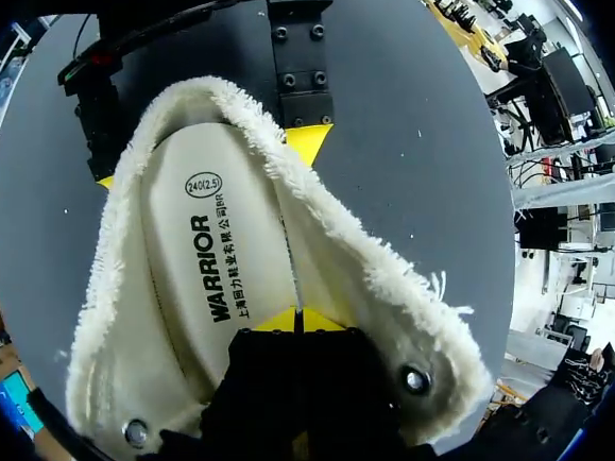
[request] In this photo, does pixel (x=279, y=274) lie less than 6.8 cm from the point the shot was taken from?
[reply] no
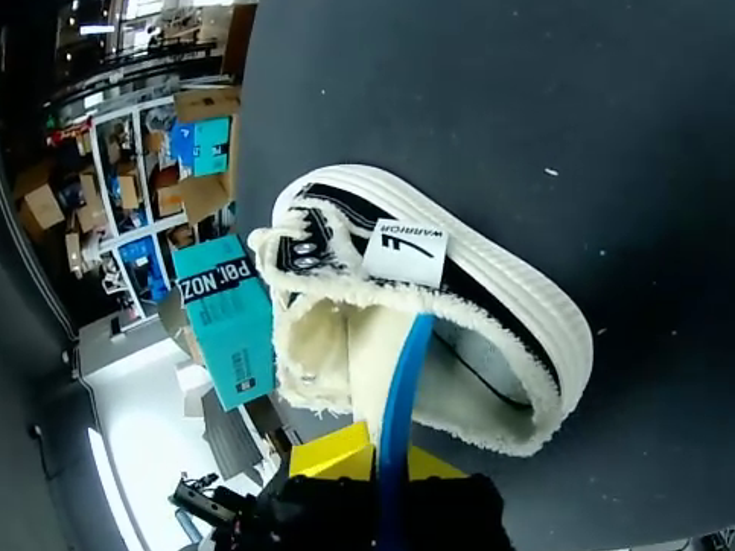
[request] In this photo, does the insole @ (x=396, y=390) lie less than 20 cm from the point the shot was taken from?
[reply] yes
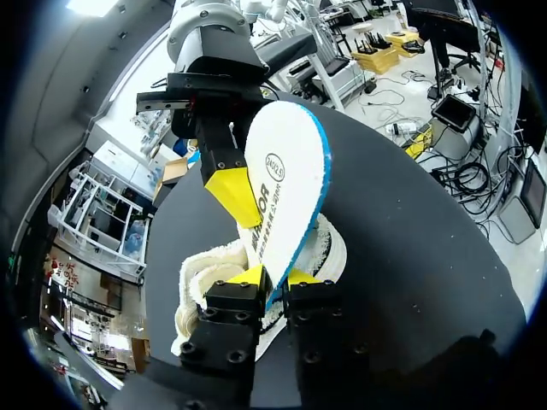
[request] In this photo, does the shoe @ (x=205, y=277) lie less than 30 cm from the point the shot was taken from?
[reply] yes
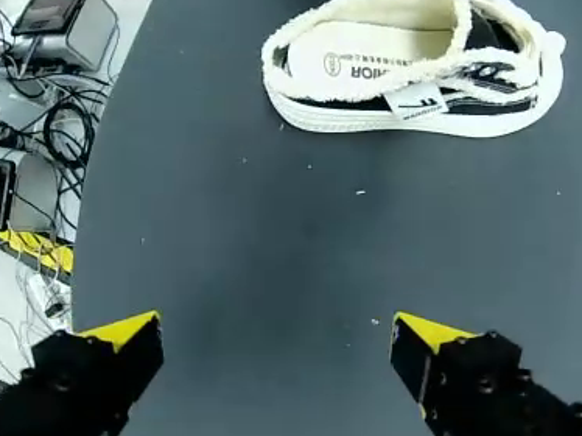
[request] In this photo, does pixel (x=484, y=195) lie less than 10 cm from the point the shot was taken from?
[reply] no
